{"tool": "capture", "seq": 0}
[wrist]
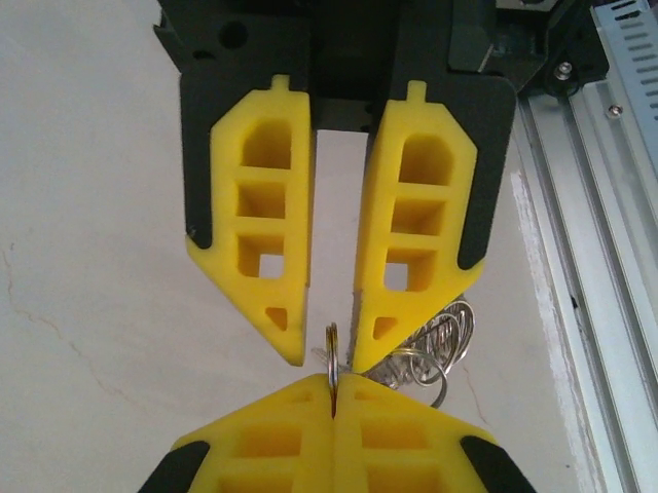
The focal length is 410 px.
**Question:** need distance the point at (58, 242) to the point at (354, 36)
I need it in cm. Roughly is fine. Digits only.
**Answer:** 40

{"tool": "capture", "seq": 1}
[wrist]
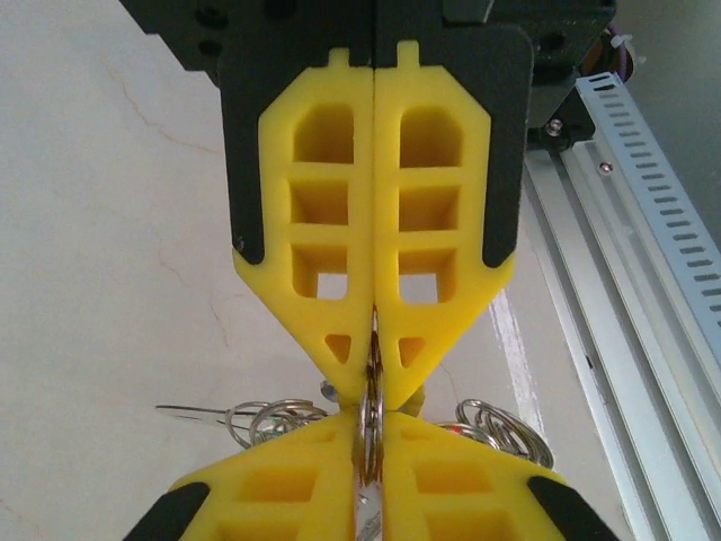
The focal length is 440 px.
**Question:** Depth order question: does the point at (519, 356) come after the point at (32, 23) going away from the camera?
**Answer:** Nope.

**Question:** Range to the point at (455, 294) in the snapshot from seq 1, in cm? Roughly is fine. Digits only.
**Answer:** 8

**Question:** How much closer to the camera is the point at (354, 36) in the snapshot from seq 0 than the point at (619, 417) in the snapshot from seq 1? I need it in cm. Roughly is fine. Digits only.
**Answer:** 17

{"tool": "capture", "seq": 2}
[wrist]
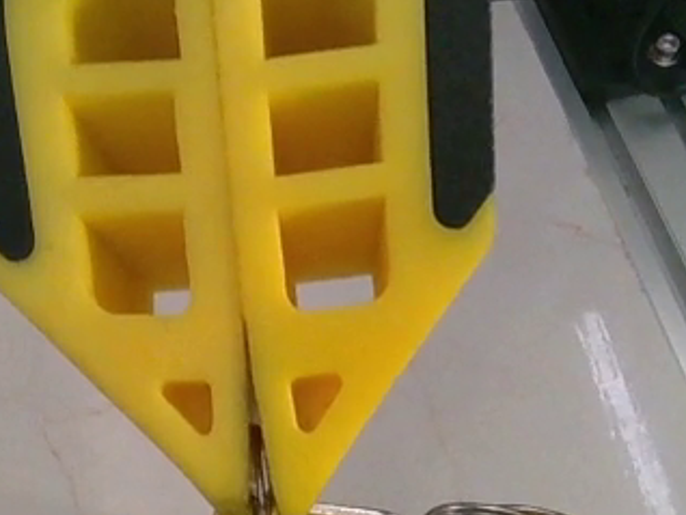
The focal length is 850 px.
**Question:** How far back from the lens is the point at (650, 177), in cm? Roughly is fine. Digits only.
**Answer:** 35

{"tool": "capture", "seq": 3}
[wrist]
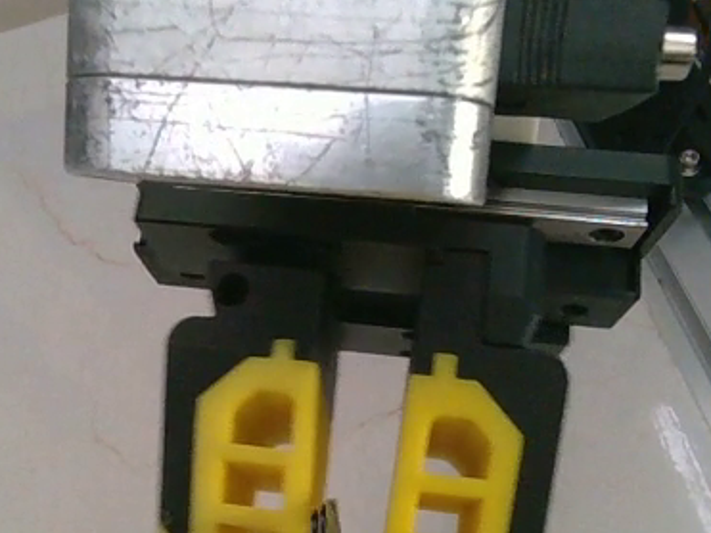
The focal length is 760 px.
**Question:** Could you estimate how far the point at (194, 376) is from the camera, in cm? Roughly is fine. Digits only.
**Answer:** 13

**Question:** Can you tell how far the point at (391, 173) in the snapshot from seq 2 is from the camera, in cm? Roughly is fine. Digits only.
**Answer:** 8

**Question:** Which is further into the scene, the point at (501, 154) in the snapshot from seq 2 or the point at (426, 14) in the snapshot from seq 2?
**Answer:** point at (501, 154) in the snapshot from seq 2

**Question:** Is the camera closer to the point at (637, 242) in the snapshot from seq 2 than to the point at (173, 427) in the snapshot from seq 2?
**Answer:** Nope.

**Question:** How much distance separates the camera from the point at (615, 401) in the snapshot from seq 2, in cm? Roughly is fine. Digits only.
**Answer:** 30

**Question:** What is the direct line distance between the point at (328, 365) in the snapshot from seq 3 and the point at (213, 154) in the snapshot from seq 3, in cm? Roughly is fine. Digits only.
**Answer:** 7

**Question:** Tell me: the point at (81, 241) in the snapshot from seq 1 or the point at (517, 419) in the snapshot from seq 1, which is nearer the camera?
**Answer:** point at (517, 419) in the snapshot from seq 1

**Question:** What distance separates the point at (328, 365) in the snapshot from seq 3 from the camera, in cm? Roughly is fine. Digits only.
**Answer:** 15

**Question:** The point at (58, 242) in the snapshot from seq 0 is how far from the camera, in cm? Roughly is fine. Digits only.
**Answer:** 39

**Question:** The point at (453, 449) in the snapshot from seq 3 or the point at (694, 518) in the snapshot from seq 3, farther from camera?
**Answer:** point at (694, 518) in the snapshot from seq 3

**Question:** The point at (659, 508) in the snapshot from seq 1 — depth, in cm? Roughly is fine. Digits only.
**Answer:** 24

